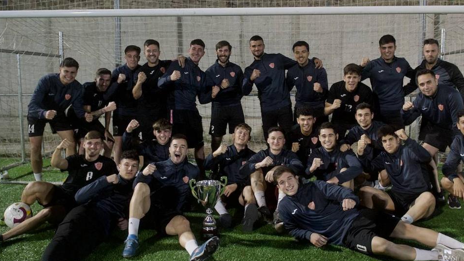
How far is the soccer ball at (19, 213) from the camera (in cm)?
375.4
